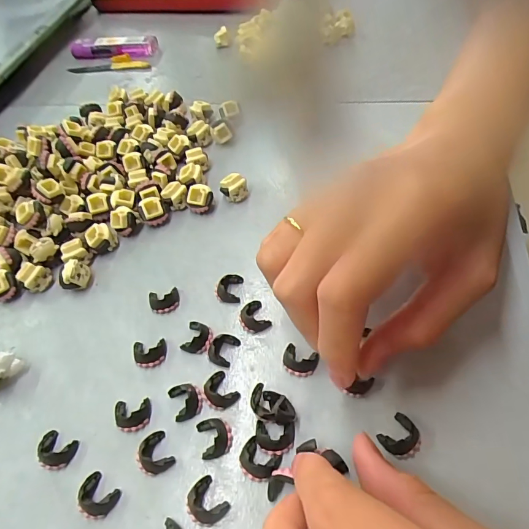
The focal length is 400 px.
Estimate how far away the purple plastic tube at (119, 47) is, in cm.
37.8
